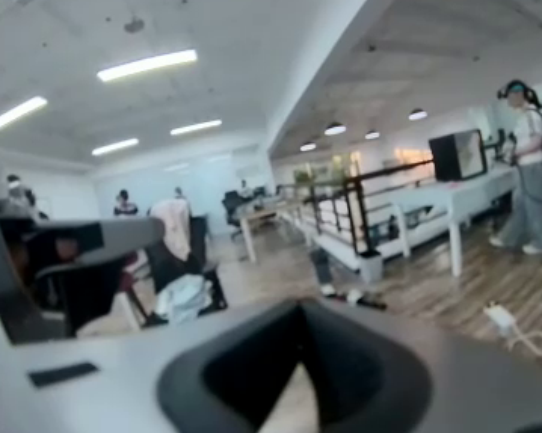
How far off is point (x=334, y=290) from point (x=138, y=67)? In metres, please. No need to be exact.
3.31 metres

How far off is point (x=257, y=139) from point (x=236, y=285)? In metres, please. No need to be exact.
4.11 metres

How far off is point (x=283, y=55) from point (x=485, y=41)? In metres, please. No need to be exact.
4.96 metres

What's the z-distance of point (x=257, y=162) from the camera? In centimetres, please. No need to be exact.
573 centimetres

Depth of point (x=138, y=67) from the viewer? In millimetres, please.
2187 millimetres

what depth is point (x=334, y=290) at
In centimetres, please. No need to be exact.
207 centimetres

